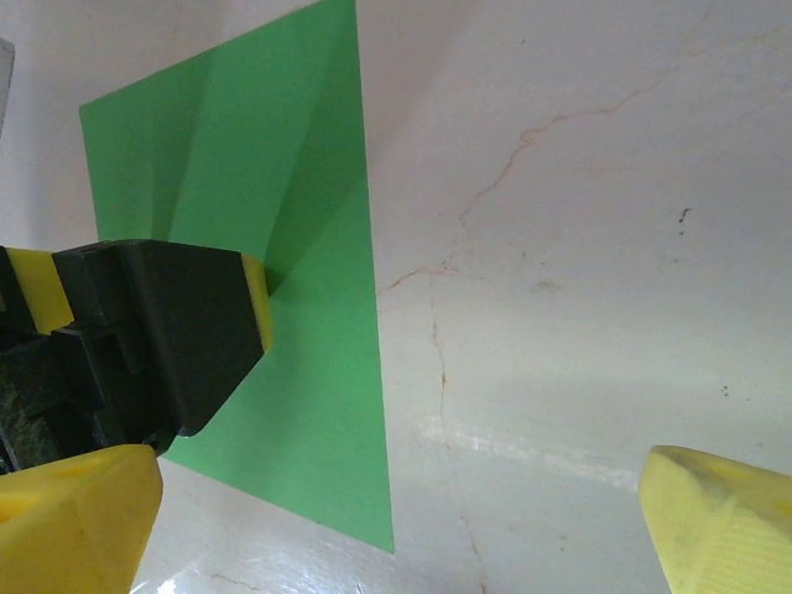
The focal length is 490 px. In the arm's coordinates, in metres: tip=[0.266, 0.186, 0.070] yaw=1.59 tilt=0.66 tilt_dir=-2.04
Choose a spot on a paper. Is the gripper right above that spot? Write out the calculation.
Paper: at (235, 149)
Spot straight below the gripper: (514, 384)
Error right in the picture ≈ -0.120 m
Error up in the picture ≈ 0.073 m
Picture right, in the arm's axes = (cos(yaw), sin(yaw)) = (cos(1.59), sin(1.59)) = (-0.019, 1.000)
Picture up, in the arm's axes = (-sin(yaw), cos(yaw)) = (-1.000, -0.019)
Move = error right × picture right + error up × picture up = -0.120 × (-0.019, 1.000) + 0.073 × (-1.000, -0.019) = (-0.071, -0.121) m
New position = tip + move = (0.266, 0.186) + (-0.071, -0.121) = (0.195, 0.065) m
Distance to move = √((-0.071)² + (-0.121)²) = 0.140 m
Lined up (within 0.02 m)? 0.140 ≥ 0.02, so no
